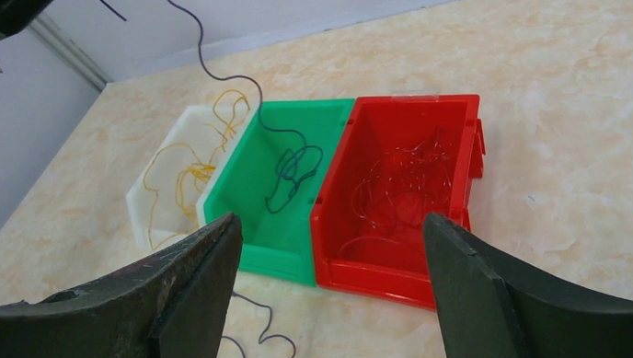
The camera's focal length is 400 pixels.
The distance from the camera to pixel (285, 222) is 44.2 centimetres.
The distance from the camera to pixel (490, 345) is 8.5 centimetres.
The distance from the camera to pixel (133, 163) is 64.4 centimetres.
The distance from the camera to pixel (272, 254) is 37.0 centimetres.
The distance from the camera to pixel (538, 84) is 41.3 centimetres.
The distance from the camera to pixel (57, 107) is 82.4 centimetres.
